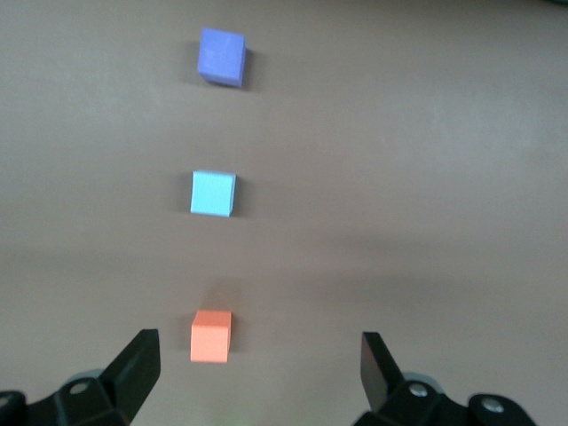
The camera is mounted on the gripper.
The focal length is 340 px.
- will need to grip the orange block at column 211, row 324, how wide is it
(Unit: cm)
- 6.3 centimetres.
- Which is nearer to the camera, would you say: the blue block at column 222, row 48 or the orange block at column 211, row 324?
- The blue block.
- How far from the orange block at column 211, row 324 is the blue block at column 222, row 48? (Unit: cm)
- 43.0 centimetres.
